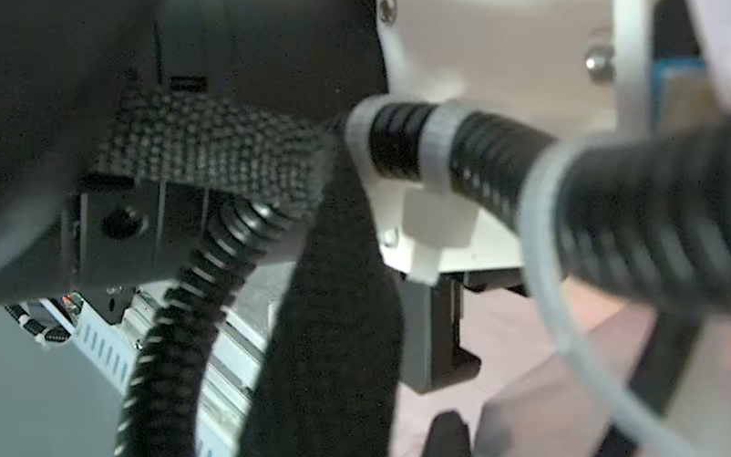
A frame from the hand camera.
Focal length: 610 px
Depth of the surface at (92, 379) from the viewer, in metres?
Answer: 0.618 m
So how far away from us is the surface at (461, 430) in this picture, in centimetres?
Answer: 9.2 cm
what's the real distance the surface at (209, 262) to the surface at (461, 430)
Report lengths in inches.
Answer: 2.0 in
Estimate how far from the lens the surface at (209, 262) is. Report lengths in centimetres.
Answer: 11.4 cm
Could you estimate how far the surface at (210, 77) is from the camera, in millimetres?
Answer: 112 mm
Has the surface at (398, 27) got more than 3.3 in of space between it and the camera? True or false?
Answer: True
